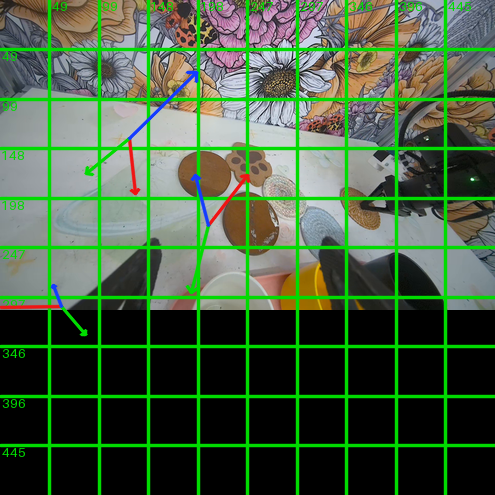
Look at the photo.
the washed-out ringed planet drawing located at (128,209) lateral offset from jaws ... 18.1 centimeters to the left.
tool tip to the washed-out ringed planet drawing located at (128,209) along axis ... 15.3 centimeters.
